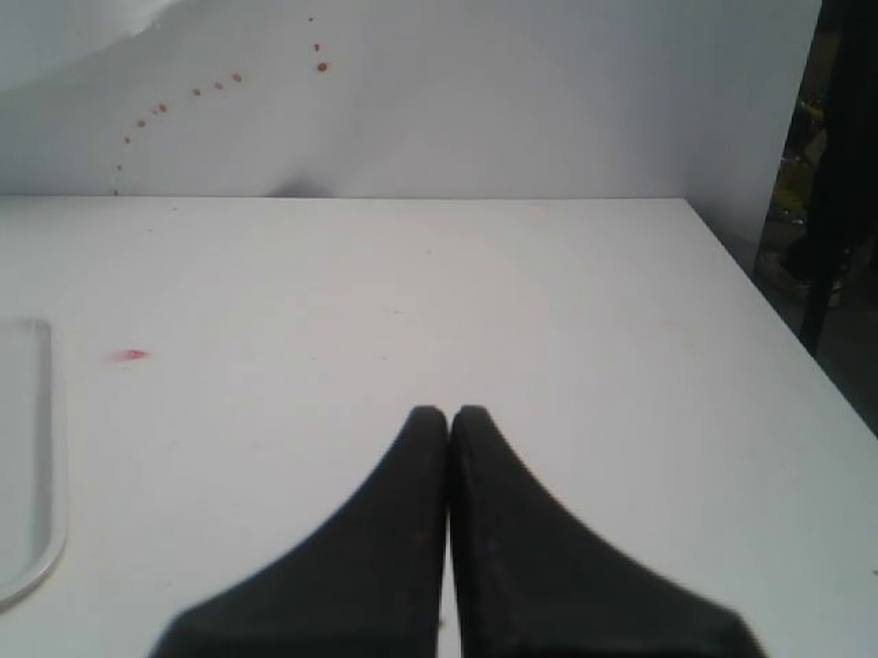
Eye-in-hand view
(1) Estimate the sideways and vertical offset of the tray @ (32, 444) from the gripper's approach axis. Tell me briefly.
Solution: Go 23.4 centimetres left and 14.4 centimetres down.
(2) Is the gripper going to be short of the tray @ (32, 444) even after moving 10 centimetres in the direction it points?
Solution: Yes
